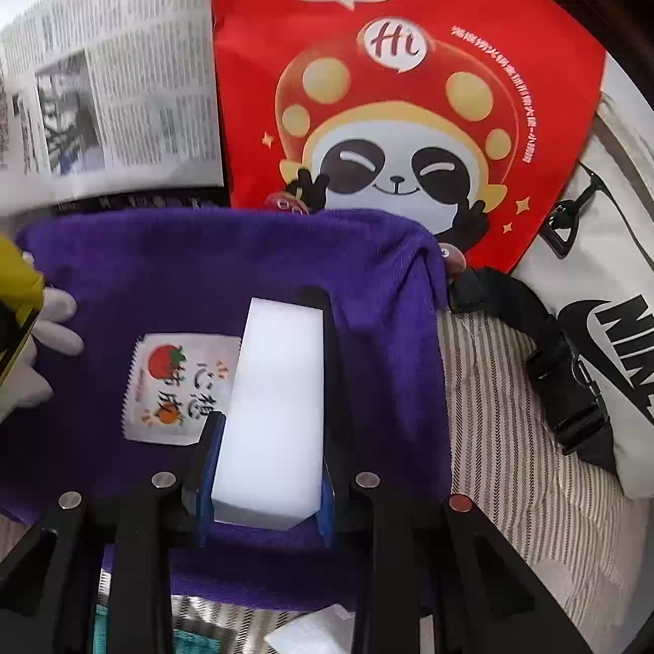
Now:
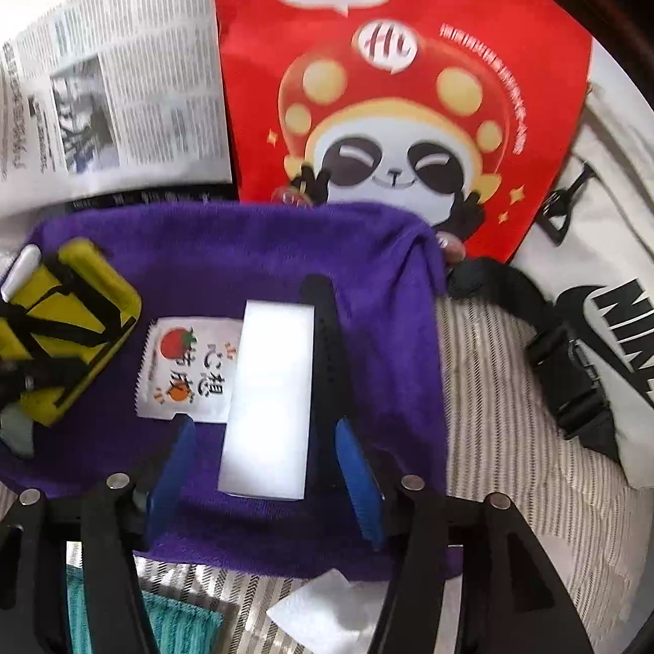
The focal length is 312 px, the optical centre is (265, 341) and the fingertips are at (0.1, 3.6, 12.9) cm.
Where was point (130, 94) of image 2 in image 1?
[117, 93]
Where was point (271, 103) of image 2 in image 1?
[267, 103]
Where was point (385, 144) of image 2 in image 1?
[388, 149]
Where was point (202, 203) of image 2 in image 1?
[192, 209]
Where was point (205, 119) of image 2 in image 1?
[196, 119]
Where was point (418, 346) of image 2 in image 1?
[419, 361]
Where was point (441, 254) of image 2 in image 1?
[443, 264]
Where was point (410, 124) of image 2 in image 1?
[416, 129]
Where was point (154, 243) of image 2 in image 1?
[141, 251]
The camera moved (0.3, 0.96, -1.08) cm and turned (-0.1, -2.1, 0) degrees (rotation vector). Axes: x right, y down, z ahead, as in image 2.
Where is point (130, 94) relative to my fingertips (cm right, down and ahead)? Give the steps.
In image 1: (117, 93)
Lens distortion: too large to triangulate
Estimated depth: about 15.7 cm
Right of the camera: about -9.8 cm
Down from the camera: about -17.9 cm
Offset = (right, down, depth) - fingertips = (-9.8, -17.9, 15.7) - (0.1, 3.6, 12.9) = (-9.9, -21.5, 2.8) cm
Between the fingers? no
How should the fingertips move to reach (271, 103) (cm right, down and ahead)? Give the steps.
In image 1: (267, 103)
Lens distortion: too large to triangulate
Estimated depth: about 15.4 cm
Right of the camera: about 0.4 cm
Down from the camera: about -15.0 cm
Offset = (right, down, depth) - fingertips = (0.4, -15.0, 15.4) - (0.1, 3.6, 12.9) = (0.3, -18.6, 2.5) cm
Between the fingers? no
